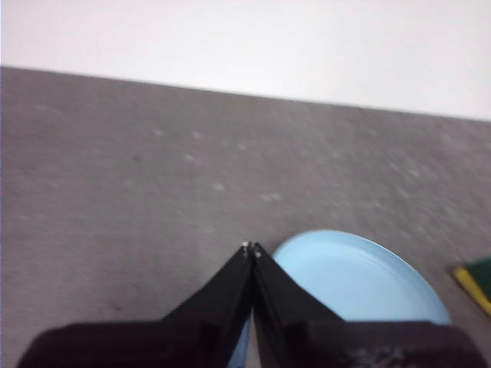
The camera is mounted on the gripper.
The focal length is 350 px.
Pointing the fingers straight at the plate at 360,280 calls for a shift of 13 centimetres to the right and 18 centimetres down.
In the tool frame, the up-or-down offset from the tool line to the sponge at 476,281 is 20 centimetres down.
The plate at 360,280 lies ahead of the gripper tips, along the gripper axis, by 24 centimetres.
Ignoring sideways offset, the sponge at 476,281 is ahead of the fingertips along the gripper's pointing direction by 26 centimetres.
The lateral move that lines the hand up with the sponge at 476,281 is 29 centimetres to the right.
